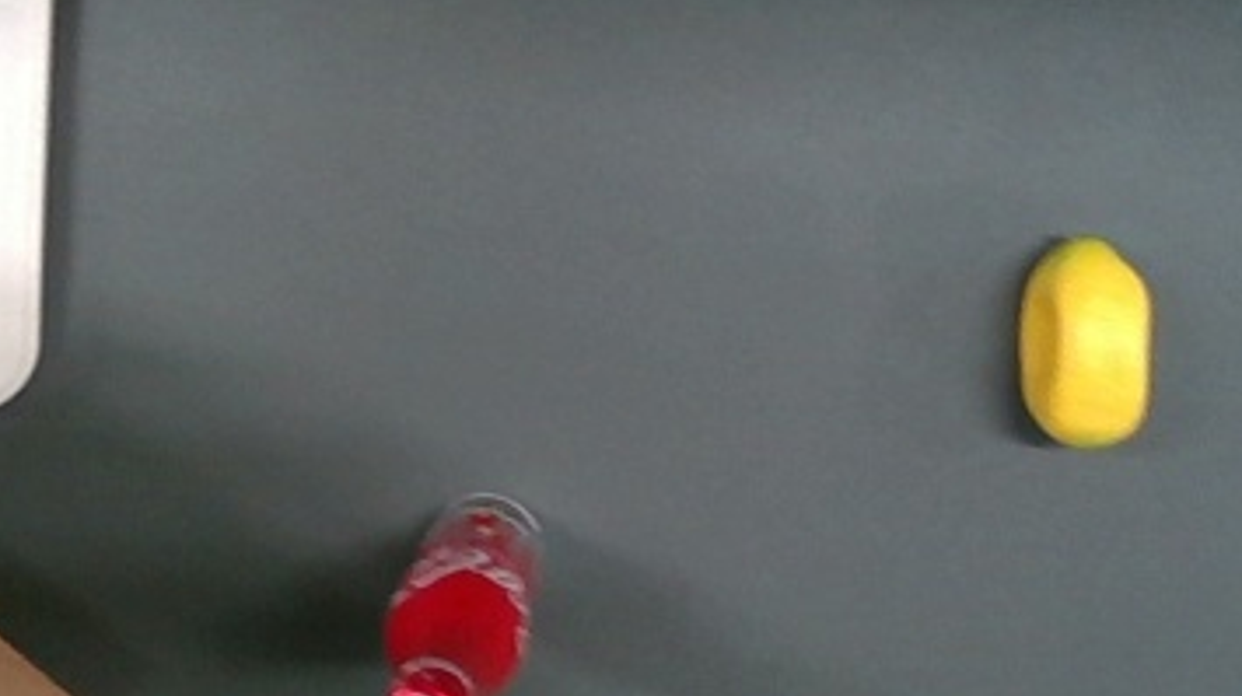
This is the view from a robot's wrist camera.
Operator: Was the camera aimed too far left to have the yellow lemon centred?
Robot: yes
Operator: If the image centre were the origin and the x-axis pointed right, would the yellow lemon's x value be positive or negative?
Robot: positive
